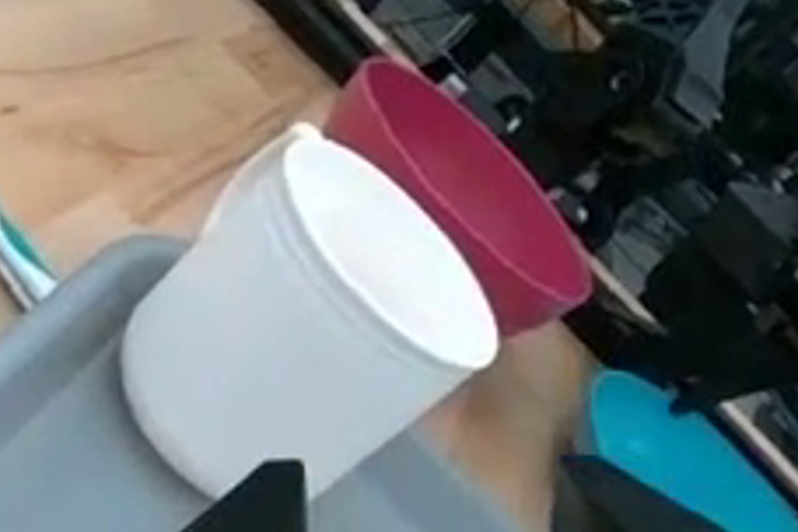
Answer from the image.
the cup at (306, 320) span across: 108 millimeters
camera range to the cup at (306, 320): 300 millimeters
